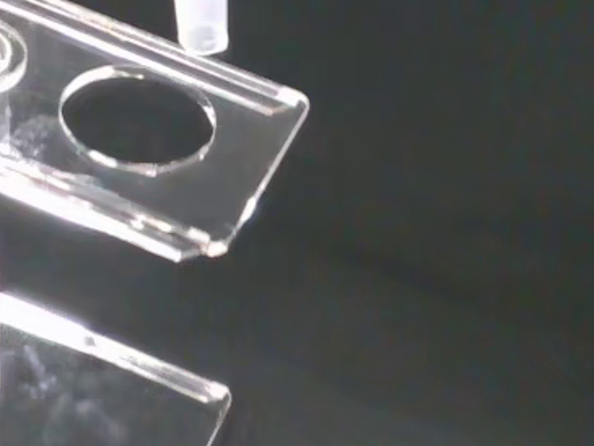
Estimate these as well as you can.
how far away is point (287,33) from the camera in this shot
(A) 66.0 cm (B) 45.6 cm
(A)

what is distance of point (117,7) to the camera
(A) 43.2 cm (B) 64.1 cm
(B)

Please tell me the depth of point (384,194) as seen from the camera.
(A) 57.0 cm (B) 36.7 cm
(A)

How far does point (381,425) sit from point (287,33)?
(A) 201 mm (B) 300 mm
(B)

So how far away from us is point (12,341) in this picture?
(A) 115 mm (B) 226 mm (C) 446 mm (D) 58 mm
(C)

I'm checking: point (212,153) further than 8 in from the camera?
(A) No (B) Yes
(B)

